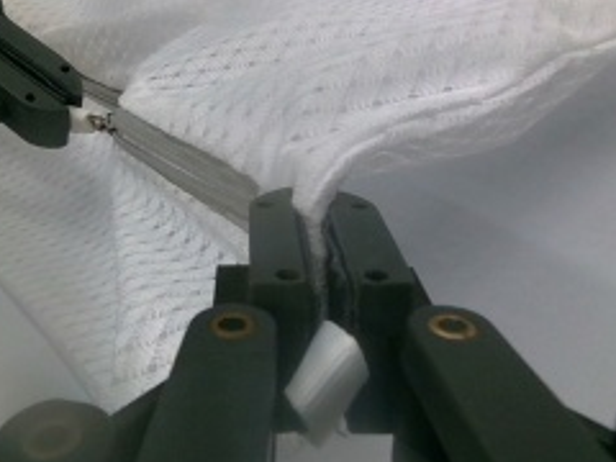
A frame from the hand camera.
[INFO] distance camera to the point at <540, 183>: 17.0 centimeters
[INFO] the point at <83, 309> observed depth: 18.6 centimeters
[INFO] direct distance the point at <540, 183>–the point at <83, 309>: 15.1 centimeters
[INFO] the point at <329, 327> ↔ the point at <432, 65> distance: 10.9 centimeters
[INFO] depth at the point at <21, 265>: 20.4 centimeters
[INFO] camera-to-point at <114, 183> distance: 20.3 centimeters
[INFO] distance from camera to the point at <432, 65>: 16.4 centimeters
[INFO] camera depth of the point at <214, 447>: 5.3 centimeters
